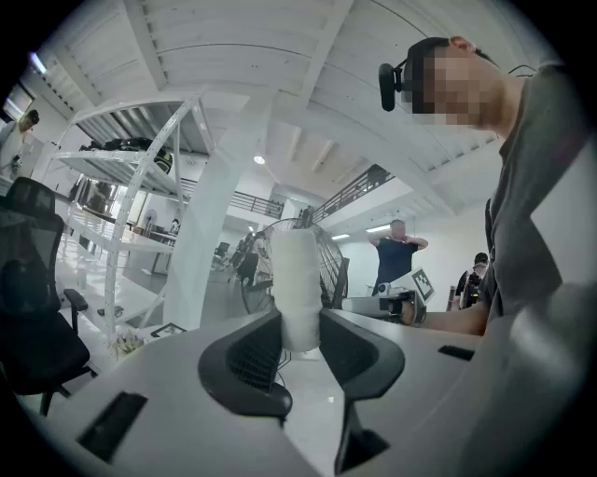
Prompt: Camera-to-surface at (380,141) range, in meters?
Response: 1.35

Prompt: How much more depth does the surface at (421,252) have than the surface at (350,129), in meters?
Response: 1.06

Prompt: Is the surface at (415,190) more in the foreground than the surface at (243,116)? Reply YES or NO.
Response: NO.

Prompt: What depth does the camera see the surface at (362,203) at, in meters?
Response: 3.13

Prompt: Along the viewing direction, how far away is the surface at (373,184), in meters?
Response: 3.07

